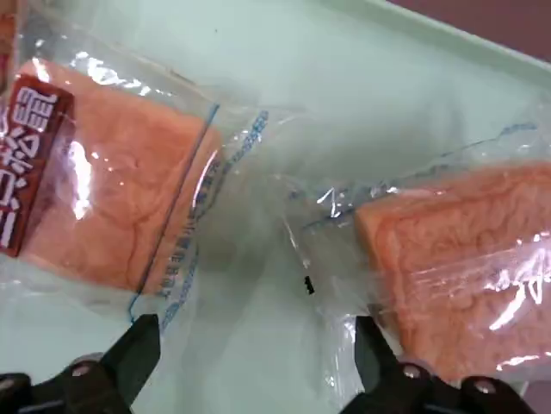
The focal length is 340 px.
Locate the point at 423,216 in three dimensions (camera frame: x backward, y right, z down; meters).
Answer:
(-0.126, 0.055, 0.002)

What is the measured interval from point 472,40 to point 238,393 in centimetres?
20.8

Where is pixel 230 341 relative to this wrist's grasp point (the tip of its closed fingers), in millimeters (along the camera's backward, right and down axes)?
(-11, -15, 14)

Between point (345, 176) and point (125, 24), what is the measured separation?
129 mm

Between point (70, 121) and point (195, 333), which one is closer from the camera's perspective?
point (70, 121)

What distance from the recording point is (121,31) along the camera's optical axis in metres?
0.159

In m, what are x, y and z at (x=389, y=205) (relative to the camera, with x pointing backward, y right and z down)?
(-0.134, 0.045, -0.002)

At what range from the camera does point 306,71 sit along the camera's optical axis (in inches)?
6.33

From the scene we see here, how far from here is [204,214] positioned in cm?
16.4

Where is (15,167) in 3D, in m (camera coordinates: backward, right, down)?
(-0.140, -0.111, -0.019)

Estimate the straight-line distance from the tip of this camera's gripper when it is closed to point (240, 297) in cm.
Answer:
1.6

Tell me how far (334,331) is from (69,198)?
0.137 meters

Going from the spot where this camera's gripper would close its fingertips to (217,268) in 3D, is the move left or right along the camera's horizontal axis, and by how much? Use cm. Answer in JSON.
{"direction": "left", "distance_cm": 2.1}

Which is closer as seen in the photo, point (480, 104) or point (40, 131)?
point (40, 131)

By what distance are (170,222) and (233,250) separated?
0.035 m

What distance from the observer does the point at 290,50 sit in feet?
0.526

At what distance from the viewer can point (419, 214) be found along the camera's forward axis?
127mm

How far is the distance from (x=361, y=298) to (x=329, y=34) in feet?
0.415

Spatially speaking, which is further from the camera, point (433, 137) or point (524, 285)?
point (433, 137)

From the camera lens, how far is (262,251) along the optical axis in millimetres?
165

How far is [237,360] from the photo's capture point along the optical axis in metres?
0.167

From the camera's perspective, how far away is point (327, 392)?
16.9 centimetres

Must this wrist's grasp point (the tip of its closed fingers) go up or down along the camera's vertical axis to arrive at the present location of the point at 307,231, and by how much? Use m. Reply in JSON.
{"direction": "up", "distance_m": 0.041}

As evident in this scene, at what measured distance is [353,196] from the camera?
163 mm
